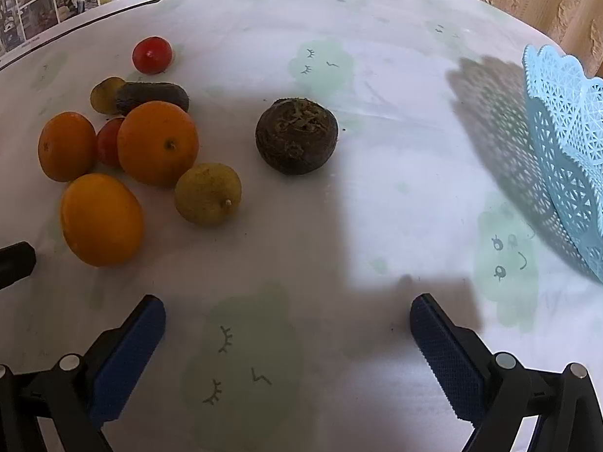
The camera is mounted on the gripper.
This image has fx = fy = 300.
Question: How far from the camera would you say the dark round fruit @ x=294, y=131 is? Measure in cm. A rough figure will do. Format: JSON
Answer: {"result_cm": 13}

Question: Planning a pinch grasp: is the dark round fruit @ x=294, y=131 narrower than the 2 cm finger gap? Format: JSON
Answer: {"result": false}

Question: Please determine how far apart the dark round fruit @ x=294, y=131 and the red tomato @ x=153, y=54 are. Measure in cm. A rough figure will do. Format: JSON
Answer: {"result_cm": 13}

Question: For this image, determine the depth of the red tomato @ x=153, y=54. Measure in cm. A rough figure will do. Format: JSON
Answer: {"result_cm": 17}

